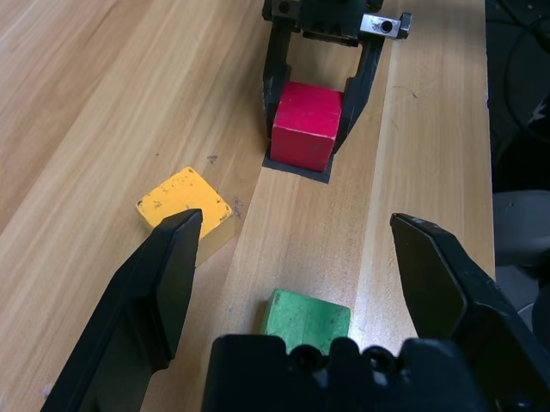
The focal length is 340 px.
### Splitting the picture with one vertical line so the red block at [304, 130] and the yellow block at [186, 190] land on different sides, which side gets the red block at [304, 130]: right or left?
right

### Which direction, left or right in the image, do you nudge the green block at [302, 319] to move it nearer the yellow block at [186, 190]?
left

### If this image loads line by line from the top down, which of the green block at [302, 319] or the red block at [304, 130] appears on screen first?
the red block

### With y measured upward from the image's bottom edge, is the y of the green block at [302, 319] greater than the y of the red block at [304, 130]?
no

